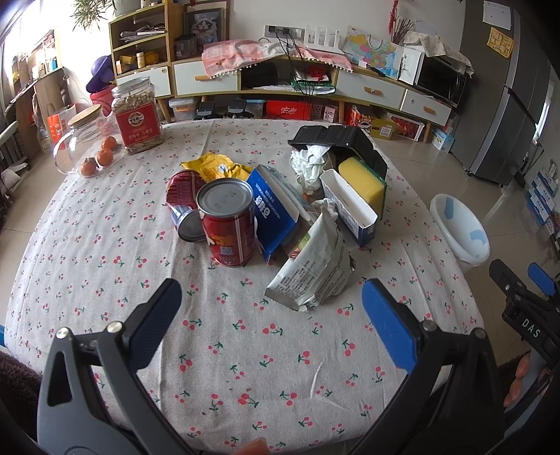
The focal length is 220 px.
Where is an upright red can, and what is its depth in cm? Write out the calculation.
Pixel: (229, 228)
Opposite edges: (202, 225), (254, 220)
Apparent size = √((254 - 202)² + (225 - 220)²) = 52 px
Physical size ≈ 4.7 cm
Distance = focal length × physical size / apparent size = 220 × 4.7 / 52 = 19.9 cm
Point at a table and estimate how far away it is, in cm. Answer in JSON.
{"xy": [105, 245], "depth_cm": 23.0}
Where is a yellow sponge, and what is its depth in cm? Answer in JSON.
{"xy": [362, 180], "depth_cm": 22.3}
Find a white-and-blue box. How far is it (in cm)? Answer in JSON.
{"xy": [350, 207], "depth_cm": 23.2}
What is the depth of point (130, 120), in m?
0.319
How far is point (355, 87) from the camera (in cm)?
102.2
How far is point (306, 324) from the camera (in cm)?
19.4
